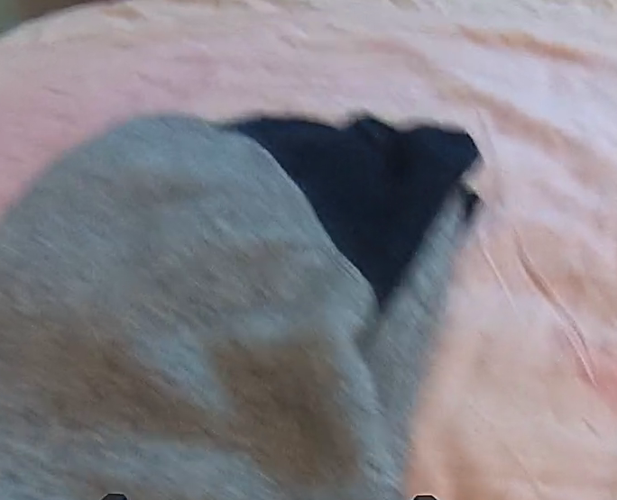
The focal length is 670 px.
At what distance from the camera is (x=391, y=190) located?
27.1 cm

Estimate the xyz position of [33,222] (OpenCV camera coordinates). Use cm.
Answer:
(-11.4, -1.4, 26.5)

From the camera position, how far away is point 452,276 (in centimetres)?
25.9

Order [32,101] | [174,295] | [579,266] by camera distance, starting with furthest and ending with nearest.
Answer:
[32,101] → [579,266] → [174,295]

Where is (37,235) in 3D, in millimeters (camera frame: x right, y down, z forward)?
(-109, -8, 258)

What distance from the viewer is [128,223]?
10.14 inches

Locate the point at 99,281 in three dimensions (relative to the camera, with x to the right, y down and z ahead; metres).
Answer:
(-0.075, 0.010, 0.233)

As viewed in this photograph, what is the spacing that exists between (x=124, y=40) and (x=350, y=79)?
30.3 centimetres

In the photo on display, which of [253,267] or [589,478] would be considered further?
[253,267]

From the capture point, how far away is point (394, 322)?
21.2 cm

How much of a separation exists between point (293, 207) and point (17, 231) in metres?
0.115

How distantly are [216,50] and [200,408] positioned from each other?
0.425 meters

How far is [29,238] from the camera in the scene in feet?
0.843

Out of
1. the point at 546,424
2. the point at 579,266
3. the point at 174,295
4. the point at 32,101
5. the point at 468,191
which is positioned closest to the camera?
the point at 546,424

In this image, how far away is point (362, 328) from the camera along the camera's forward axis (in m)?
0.204

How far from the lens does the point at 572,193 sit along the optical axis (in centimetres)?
30.4

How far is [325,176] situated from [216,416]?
0.125 metres

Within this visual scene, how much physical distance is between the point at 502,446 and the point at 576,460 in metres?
0.023

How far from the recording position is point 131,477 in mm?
182

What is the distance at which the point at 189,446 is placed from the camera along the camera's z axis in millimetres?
191

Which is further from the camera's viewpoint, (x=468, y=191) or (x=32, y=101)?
(x=32, y=101)

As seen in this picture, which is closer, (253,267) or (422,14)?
(253,267)

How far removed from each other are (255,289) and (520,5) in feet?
1.578
